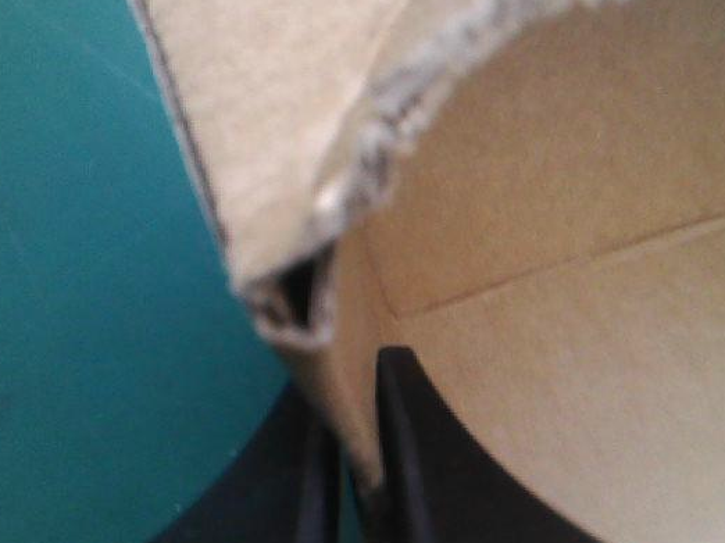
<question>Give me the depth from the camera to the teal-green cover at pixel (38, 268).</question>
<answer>approx. 252 millimetres</answer>
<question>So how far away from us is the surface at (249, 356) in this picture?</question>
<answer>approx. 252 millimetres</answer>
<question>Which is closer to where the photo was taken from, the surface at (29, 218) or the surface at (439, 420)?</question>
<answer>the surface at (439, 420)</answer>
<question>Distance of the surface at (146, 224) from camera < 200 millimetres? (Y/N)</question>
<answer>N</answer>
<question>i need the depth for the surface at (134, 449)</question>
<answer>approx. 259 millimetres</answer>
